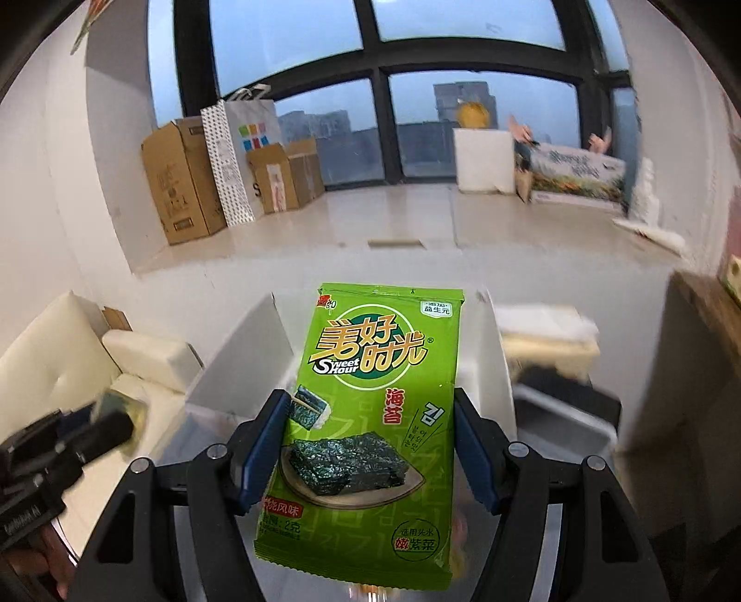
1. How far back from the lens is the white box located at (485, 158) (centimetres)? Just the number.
60.6
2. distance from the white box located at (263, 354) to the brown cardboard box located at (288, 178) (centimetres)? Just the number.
57.8
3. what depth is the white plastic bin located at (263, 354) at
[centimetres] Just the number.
36.1
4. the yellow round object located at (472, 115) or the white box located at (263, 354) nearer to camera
white box
